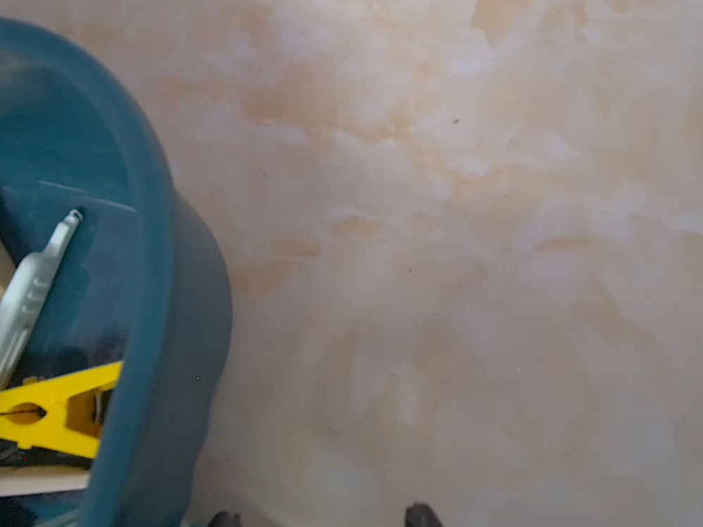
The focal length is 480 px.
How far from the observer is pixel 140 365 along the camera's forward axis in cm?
7.6

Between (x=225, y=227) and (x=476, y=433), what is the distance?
0.301ft

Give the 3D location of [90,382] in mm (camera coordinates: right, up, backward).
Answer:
(-72, -31, -127)

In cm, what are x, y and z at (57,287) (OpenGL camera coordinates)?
(-9.3, -0.7, -14.5)

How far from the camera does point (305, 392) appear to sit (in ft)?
0.439

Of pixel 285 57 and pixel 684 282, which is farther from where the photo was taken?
pixel 285 57

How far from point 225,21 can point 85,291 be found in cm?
9.7

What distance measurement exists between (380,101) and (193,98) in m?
0.062

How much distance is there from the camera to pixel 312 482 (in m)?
0.129

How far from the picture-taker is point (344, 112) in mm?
152

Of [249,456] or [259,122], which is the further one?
[259,122]

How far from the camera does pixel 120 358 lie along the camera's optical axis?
0.138 metres

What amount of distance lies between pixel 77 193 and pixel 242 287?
2.45 inches

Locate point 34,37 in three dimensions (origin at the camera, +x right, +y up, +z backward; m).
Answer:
(-0.065, 0.043, -0.094)

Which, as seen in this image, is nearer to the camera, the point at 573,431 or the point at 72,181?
the point at 573,431

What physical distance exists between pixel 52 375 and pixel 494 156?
0.147 meters

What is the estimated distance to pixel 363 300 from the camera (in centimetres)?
13.8

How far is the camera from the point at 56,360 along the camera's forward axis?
0.460ft

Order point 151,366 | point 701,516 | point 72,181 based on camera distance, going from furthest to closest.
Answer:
point 72,181, point 701,516, point 151,366

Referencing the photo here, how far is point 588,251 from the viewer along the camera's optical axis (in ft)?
0.447

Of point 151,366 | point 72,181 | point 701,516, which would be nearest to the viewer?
point 151,366

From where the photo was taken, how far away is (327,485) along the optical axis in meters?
0.128

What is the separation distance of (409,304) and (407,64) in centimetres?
7.2
